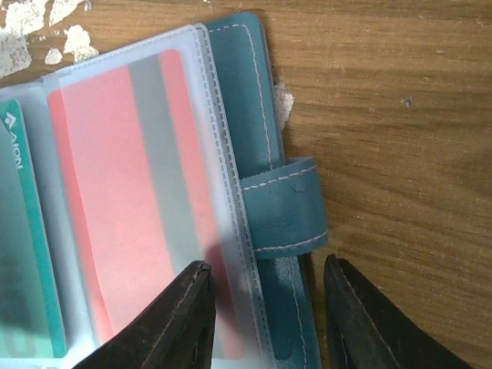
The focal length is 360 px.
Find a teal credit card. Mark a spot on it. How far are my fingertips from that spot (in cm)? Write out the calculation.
Where the fingertips would meet: pixel (271, 281), depth ≈ 9.6 cm
Teal credit card: pixel (19, 322), depth ≈ 11.9 cm
Ahead = object depth - fingertip depth = 11.9 - 9.6 = 2.3 cm
Right of the fingertips ≈ -8.5 cm
Down from the fingertips ≈ 2.2 cm
Total distance = √(ahead² + right² + down²) = √(2.3² + (-8.5)² + 2.2²) = 9.1 cm
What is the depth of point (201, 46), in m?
0.089
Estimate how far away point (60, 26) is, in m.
0.122
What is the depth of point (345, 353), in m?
0.084
